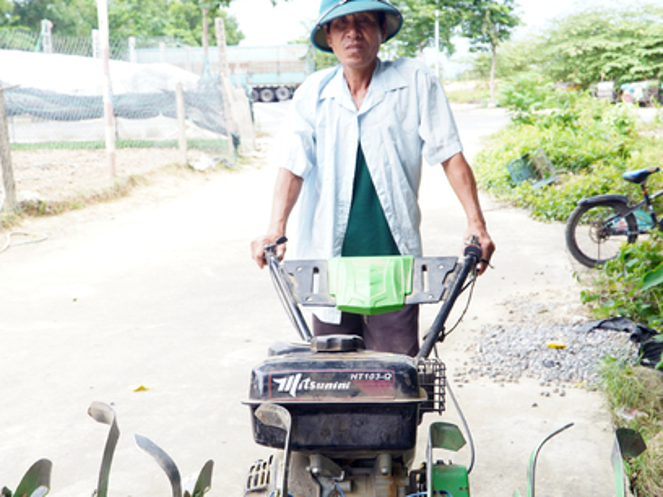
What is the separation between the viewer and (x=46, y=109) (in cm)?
1364

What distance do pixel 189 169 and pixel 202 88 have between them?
300 cm

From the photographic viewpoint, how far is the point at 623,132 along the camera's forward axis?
12.7 m

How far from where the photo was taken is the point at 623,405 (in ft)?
13.2

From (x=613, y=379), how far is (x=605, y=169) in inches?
269

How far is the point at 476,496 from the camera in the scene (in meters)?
3.24

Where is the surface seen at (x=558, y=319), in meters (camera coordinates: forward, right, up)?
(5.50, 1.55, -0.48)

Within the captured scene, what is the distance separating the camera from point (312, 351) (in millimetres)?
2007

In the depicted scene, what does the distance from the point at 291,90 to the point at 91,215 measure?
31.4 metres

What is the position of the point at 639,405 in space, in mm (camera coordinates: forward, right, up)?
(3983, 1530, -779)

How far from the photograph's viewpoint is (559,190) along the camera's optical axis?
9.85 metres

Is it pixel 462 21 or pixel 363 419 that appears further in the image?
pixel 462 21

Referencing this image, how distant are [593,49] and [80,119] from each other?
19.9 meters

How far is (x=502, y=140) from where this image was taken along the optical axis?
48.0 feet

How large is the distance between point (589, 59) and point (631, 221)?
23246 mm

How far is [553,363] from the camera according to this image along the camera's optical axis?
4692 millimetres

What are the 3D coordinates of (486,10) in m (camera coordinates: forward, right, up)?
(39.71, 7.53, 11.52)

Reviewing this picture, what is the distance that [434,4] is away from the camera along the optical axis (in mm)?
41471

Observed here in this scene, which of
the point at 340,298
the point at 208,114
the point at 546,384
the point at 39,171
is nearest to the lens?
the point at 340,298

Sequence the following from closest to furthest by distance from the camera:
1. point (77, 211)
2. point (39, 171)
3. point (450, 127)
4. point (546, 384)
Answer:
point (450, 127) < point (546, 384) < point (77, 211) < point (39, 171)

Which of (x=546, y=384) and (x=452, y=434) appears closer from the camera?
(x=452, y=434)

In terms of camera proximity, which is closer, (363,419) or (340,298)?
(363,419)

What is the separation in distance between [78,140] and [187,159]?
133 inches
